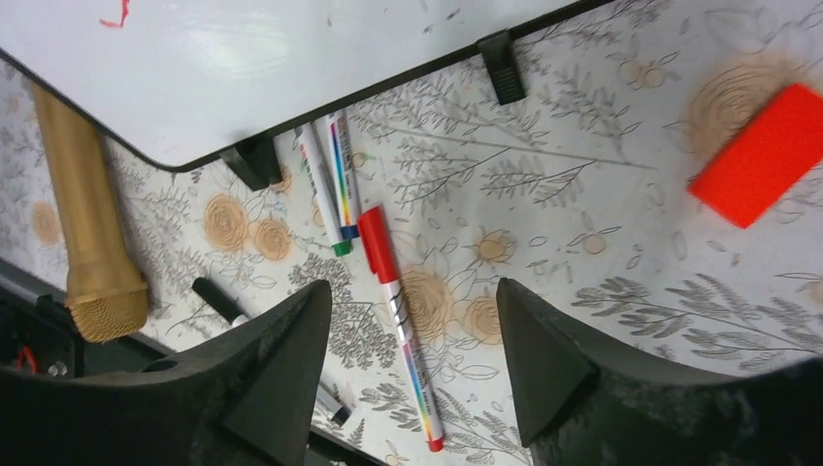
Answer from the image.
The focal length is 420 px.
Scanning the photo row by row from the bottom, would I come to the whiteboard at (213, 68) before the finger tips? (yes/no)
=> No.
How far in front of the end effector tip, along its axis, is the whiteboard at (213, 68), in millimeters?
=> Approximately 111 mm.
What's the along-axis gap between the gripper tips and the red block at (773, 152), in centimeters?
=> Approximately 4.2 cm.
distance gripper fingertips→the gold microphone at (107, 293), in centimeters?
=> Approximately 25.5 cm.
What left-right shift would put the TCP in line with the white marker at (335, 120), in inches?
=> Left: 1.7 in.
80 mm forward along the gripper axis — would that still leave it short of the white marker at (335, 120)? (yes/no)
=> Yes.
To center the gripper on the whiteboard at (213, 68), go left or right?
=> Left.
